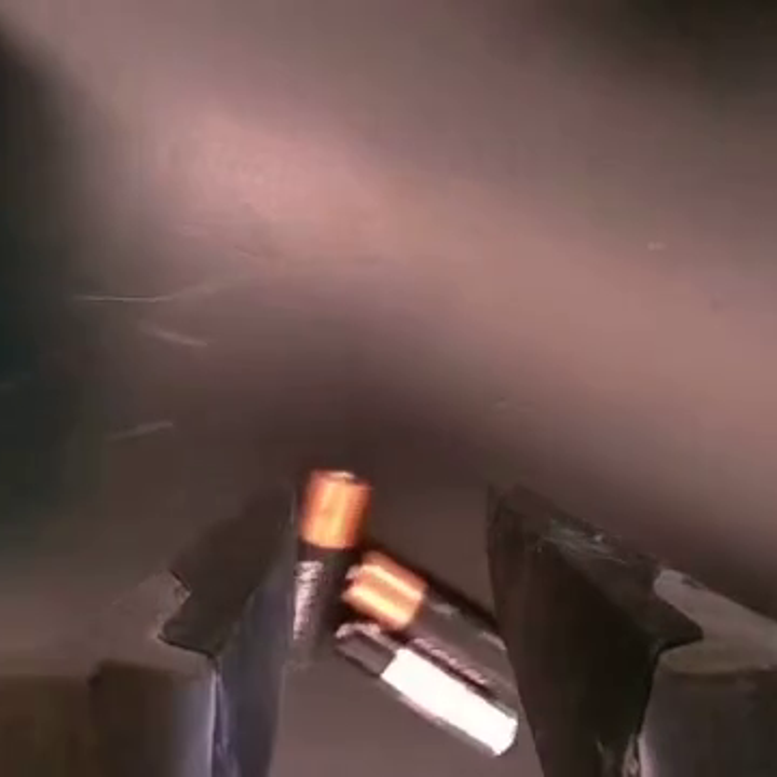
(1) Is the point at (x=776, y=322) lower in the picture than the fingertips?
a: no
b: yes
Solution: a: no
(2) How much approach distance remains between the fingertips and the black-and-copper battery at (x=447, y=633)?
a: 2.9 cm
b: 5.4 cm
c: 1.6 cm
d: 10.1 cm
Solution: b: 5.4 cm
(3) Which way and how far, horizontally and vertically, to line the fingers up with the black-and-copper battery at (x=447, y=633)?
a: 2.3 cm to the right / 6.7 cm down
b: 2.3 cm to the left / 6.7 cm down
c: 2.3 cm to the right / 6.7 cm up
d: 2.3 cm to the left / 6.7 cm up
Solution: a: 2.3 cm to the right / 6.7 cm down
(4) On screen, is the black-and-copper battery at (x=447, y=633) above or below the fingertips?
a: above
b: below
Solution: b: below
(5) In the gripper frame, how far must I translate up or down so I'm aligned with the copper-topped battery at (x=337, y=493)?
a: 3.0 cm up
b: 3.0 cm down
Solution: b: 3.0 cm down
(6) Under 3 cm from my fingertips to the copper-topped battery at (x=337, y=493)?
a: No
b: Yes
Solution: a: No
